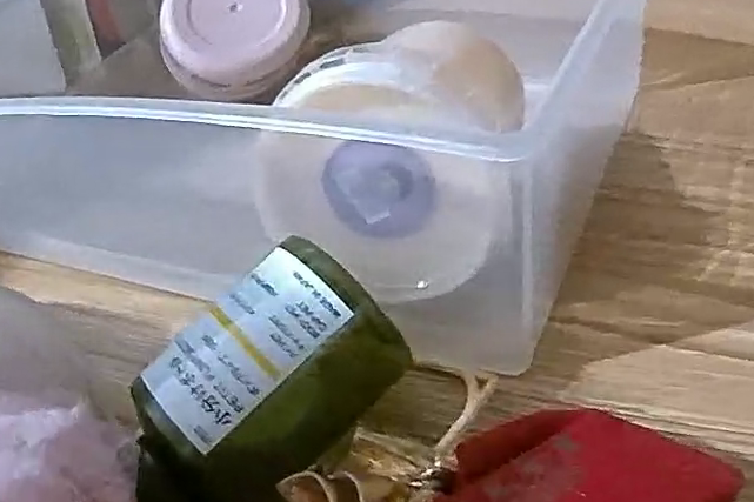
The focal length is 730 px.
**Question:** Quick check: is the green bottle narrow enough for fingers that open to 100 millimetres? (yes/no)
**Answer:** Yes.

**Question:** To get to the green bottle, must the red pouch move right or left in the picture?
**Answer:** Left.

